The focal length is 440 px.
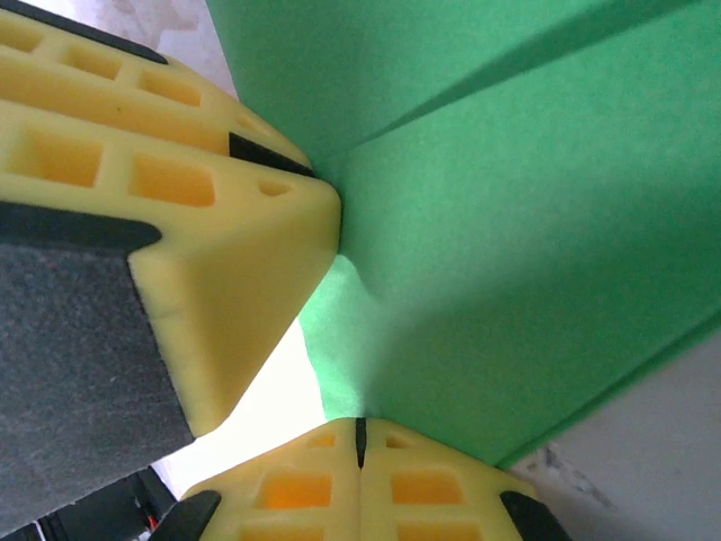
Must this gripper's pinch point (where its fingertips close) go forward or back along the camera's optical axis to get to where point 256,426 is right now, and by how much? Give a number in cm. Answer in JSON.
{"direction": "forward", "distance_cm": 5.2}

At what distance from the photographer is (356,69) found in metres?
0.06

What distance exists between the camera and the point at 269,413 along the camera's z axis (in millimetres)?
132

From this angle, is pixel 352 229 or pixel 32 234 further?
pixel 352 229

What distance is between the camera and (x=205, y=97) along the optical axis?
7.7 cm

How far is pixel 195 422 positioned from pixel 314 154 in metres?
0.05

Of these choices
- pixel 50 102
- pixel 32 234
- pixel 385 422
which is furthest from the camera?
pixel 385 422

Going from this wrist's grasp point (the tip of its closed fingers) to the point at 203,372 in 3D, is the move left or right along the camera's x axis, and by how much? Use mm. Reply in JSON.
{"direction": "left", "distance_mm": 20}

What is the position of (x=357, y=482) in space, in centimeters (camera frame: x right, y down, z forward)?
(0.0, 3.1, 6.5)

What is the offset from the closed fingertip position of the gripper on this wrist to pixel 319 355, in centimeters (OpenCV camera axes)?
(-1.0, -1.7, 0.6)

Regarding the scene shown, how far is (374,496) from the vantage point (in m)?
0.06

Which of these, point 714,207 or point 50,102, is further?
point 50,102

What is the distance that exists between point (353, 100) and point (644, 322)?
0.05 meters

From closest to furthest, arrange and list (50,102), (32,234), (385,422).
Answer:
(32,234)
(50,102)
(385,422)

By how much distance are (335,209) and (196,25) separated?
0.06 meters

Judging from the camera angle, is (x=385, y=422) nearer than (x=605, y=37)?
No

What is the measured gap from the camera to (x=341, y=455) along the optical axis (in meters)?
0.07

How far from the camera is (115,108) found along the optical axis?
2.54 inches

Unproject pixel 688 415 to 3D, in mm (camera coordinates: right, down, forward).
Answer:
(35, 15, 47)

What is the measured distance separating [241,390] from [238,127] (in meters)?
0.04

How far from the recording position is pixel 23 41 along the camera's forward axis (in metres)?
0.07

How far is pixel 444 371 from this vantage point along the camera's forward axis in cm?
7.1

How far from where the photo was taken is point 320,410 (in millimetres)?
109

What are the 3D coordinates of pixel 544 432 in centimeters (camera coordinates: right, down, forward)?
(2.6, 2.2, 6.1)

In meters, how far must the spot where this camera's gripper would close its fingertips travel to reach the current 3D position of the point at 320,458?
0.02

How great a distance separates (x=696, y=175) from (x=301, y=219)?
4.5cm

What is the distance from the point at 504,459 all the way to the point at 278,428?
81 millimetres
